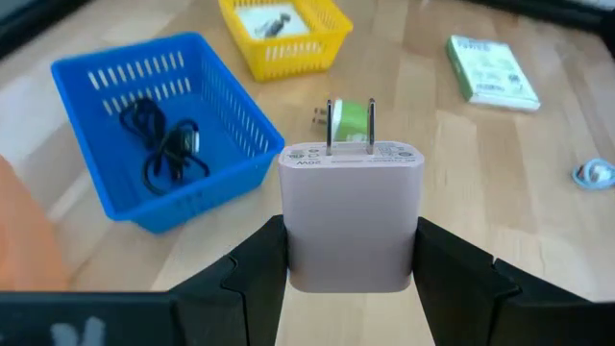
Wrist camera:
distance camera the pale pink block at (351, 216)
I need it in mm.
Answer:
87 mm.
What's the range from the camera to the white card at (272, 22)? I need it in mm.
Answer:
369 mm.
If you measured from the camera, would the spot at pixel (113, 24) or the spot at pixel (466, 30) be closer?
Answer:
The spot at pixel (113, 24).
